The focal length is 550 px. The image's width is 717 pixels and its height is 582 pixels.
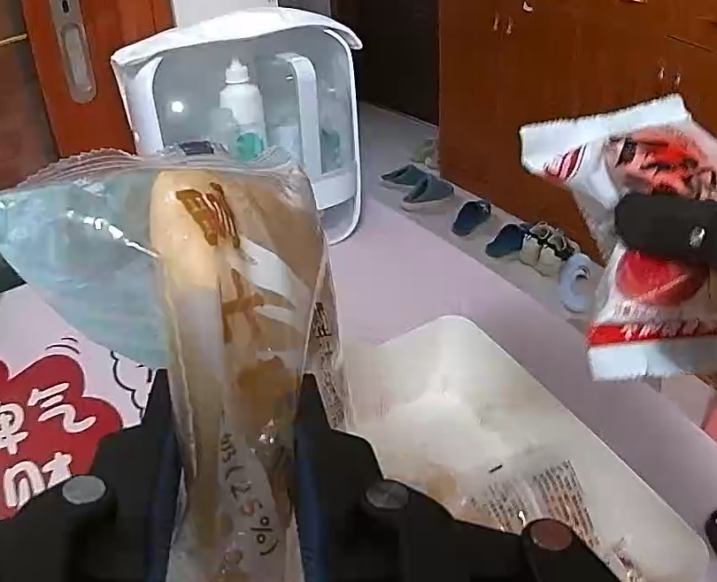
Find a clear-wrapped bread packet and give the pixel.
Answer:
[229,361]

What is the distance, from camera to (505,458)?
0.457 m

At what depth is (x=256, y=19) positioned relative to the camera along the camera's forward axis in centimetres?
54.1

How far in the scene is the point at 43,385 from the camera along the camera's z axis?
50.5 centimetres

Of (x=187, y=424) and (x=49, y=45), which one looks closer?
(x=187, y=424)

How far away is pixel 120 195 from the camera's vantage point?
99 mm

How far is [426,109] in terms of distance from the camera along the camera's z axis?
9.925 feet

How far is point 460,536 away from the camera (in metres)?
0.074

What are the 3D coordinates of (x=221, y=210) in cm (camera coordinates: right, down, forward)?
(-2.8, -1.6, 10.7)

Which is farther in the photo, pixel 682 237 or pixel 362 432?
pixel 362 432

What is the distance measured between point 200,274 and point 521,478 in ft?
1.052

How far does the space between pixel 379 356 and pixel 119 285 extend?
0.358 metres

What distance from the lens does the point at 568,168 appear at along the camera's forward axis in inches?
6.97

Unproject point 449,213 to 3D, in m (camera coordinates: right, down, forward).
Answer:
(0.385, -0.313, 2.242)

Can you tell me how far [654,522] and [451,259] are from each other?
0.439 metres

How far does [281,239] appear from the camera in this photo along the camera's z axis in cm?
11.9

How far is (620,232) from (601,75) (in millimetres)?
1770

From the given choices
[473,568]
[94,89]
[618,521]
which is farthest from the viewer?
[94,89]
